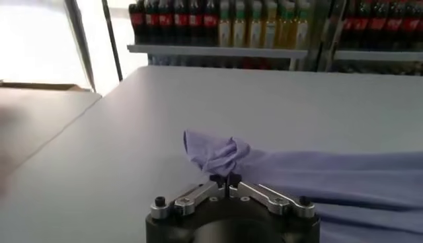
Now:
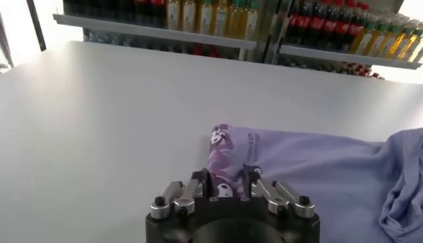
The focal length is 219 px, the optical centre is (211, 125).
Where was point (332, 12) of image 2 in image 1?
[396, 9]
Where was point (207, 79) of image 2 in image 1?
[258, 90]
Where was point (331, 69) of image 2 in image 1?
[399, 71]
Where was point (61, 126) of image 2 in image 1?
[143, 133]
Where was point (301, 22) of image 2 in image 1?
[357, 24]
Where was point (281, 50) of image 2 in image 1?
[336, 56]
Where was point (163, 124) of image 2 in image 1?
[220, 130]
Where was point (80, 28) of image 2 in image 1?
[146, 54]
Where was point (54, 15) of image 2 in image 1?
[127, 46]
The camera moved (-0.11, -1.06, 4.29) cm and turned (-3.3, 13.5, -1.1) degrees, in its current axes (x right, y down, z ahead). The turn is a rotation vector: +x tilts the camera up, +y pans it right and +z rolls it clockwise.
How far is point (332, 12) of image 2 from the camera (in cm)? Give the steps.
In image 1: (396, 9)
Lens distortion: small
With the camera's turn undone = (396, 9) rotated by (3.3, -13.5, 1.1) degrees = (327, 14)
Disparity in x = 327 - 332 = -5 px, too small to triangulate
Estimated depth ≈ 103.0 cm
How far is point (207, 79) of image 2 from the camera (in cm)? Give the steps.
In image 1: (258, 90)
Lens distortion: small
With the camera's turn undone = (258, 90) rotated by (3.3, -13.5, 1.1) degrees = (207, 78)
Disparity in y = 78 - 79 = -1 px, too small to triangulate
Estimated depth ≈ 43.3 cm
